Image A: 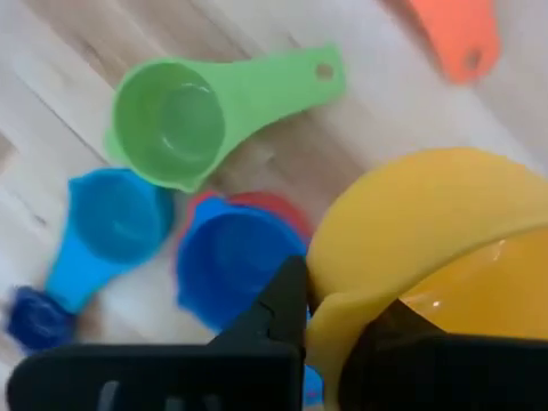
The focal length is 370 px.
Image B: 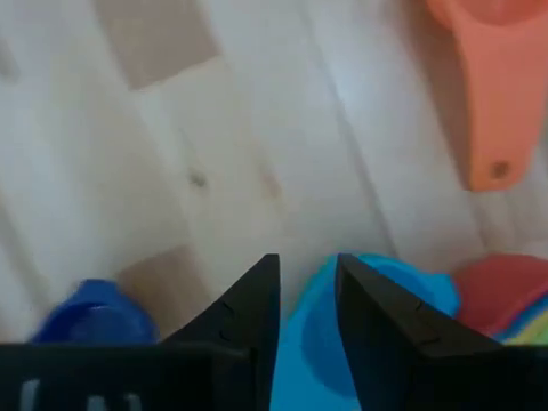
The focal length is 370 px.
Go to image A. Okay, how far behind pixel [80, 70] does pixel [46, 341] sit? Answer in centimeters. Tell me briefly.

Just about 4.0 centimetres.

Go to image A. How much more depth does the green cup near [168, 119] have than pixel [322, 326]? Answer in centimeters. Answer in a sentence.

It's 17.7 centimetres deeper.

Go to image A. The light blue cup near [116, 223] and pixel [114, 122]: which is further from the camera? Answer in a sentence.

The light blue cup near [116, 223] is farther.

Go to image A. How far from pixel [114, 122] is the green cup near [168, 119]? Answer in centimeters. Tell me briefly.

Roughly 3.9 centimetres.

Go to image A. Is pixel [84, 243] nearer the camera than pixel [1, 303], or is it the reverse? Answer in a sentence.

Pixel [84, 243] is the nearer one.

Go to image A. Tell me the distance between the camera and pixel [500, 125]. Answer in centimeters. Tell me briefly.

Around 21.5 centimetres.

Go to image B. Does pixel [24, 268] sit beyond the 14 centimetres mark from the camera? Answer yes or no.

yes

